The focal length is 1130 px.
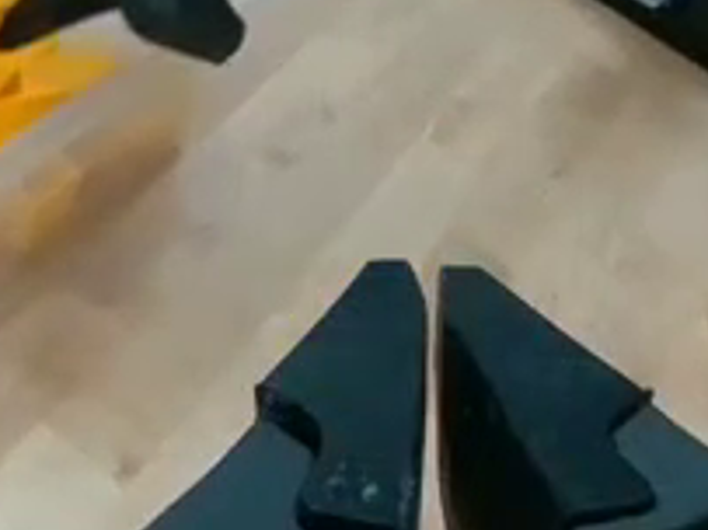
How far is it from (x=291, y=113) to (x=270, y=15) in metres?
0.083

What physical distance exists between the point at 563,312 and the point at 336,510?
0.614 m

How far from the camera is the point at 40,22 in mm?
483

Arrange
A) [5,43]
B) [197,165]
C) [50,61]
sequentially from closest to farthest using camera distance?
[5,43], [50,61], [197,165]

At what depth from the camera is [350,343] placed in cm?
8.9

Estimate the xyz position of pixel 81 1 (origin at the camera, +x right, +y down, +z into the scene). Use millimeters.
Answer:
(-117, -113, 471)

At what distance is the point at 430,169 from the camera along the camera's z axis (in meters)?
0.697

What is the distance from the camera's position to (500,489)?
80 mm

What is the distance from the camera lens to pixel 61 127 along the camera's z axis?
1.403 feet

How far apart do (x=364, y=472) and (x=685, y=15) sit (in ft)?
2.775

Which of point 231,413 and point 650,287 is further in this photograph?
point 650,287

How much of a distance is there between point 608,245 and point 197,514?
66.7 centimetres

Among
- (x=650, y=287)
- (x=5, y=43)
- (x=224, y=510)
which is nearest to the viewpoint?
(x=224, y=510)

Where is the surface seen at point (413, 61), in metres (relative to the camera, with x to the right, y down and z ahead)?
(0.039, -0.137, 0.750)

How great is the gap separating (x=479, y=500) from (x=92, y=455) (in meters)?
0.456

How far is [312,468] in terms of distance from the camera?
6.9cm

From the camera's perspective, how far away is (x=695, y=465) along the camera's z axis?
0.233 ft

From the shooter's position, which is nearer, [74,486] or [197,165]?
[74,486]

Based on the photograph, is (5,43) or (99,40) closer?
(5,43)

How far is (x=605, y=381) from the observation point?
8.2cm

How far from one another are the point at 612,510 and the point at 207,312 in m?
0.526

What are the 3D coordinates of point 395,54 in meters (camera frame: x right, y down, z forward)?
(0.027, -0.141, 0.747)

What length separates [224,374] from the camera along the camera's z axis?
0.567 m
